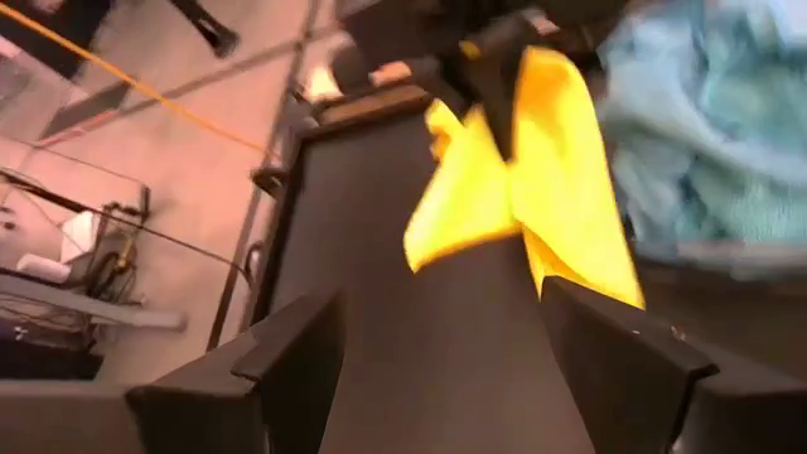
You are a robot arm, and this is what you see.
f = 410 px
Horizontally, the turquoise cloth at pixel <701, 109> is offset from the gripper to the right.
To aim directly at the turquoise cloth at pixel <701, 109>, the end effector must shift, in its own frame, up.
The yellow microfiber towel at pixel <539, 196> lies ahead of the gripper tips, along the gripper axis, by 16.4 cm.
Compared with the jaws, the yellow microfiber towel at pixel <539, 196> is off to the right.
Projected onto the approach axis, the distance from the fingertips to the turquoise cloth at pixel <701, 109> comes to 21.0 cm.
